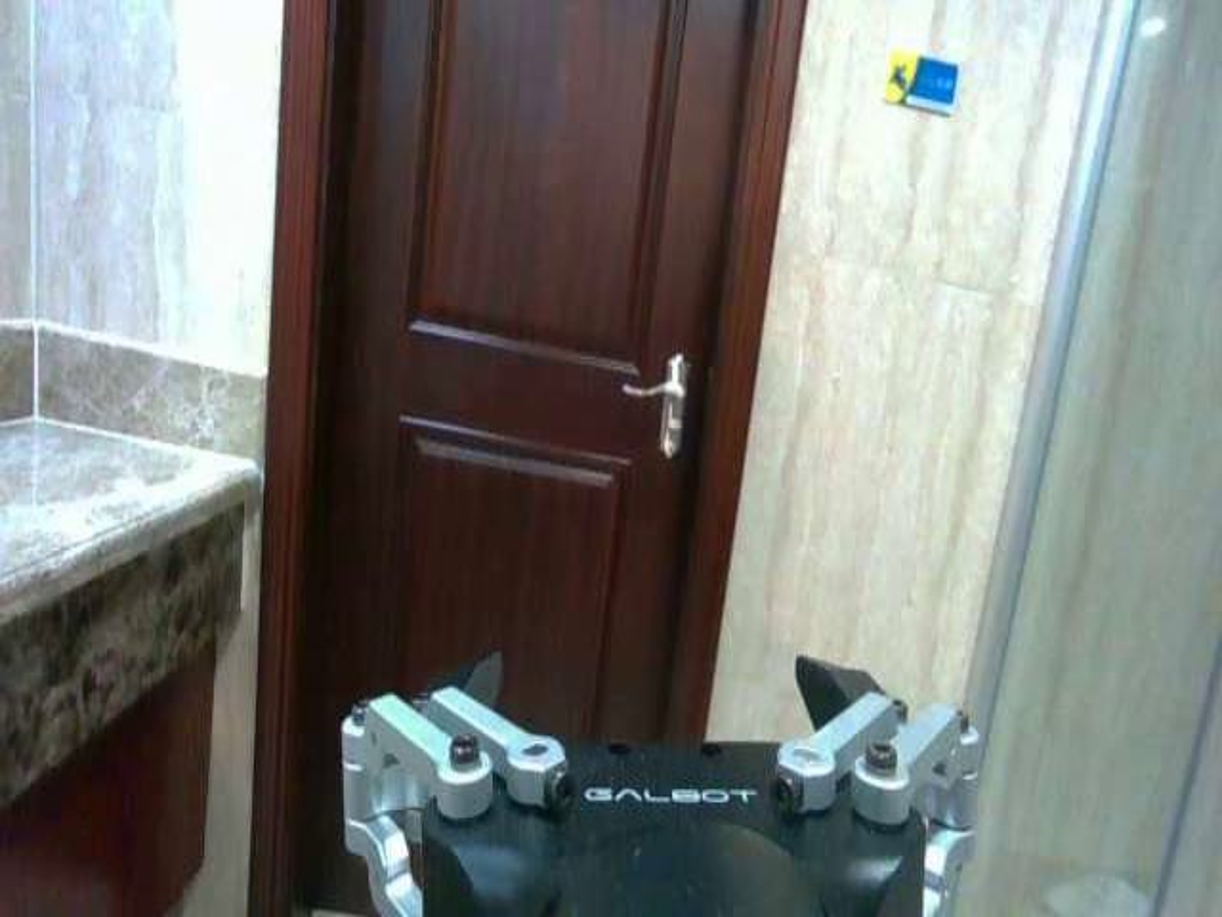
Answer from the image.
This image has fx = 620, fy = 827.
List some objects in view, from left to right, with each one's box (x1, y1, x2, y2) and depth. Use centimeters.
- marble countertop: [0, 420, 260, 627], 73.8 cm
- dark brown wooden door: [302, 0, 752, 906], 108.8 cm
- blue and yellow sign: [886, 52, 959, 115], 101.3 cm
- glass shower panel: [960, 0, 1222, 917], 89.2 cm

